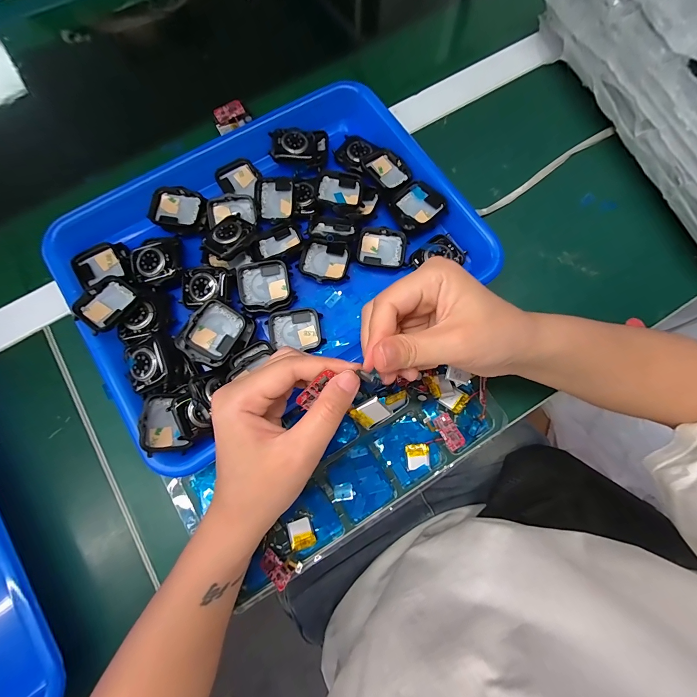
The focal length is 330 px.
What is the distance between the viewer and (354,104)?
328 mm

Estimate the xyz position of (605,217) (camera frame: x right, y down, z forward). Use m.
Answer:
(0.266, -0.136, 0.343)

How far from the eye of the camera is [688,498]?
0.740ft

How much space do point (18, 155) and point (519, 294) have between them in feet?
7.231

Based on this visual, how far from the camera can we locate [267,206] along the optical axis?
30.6cm

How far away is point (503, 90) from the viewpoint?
36.8cm

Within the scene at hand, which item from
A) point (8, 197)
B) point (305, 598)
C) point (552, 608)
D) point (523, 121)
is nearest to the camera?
point (552, 608)

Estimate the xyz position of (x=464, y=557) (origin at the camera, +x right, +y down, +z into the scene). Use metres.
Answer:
(0.096, 0.172, 0.274)

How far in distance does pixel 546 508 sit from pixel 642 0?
463 mm

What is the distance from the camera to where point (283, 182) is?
0.976ft

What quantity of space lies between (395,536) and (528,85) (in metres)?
0.541

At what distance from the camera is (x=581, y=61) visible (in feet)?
1.105

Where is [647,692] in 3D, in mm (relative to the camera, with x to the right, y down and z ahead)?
(138, 159, 154)

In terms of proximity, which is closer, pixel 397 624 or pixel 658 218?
pixel 397 624

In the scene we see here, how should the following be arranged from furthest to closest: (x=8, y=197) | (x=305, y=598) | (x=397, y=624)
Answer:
(x=8, y=197), (x=305, y=598), (x=397, y=624)

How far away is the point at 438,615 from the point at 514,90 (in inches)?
20.05

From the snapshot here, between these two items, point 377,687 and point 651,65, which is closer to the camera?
point 377,687

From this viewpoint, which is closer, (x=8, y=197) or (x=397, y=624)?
(x=397, y=624)

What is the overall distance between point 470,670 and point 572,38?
54.5 cm

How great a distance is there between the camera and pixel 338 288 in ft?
0.963

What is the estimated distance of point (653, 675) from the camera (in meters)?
0.158

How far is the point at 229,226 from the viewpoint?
28.4 cm

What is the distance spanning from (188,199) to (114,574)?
0.324 meters
